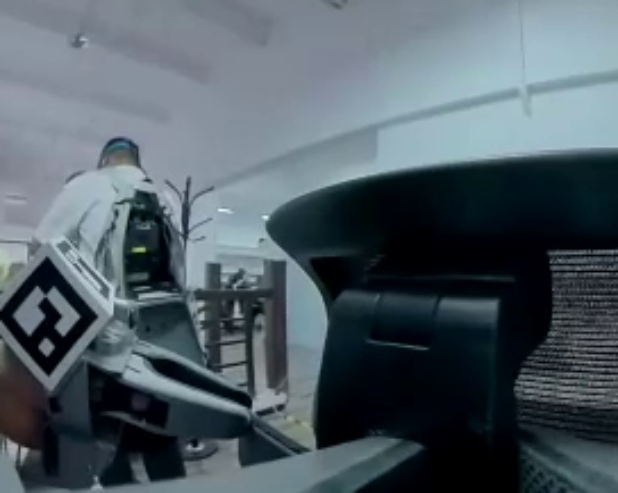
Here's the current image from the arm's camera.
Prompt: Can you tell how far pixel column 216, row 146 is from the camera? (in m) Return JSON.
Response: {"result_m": 4.247}

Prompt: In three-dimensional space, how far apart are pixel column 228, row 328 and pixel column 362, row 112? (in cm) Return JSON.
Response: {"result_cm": 294.9}

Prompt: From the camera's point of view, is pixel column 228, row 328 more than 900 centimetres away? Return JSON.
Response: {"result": false}

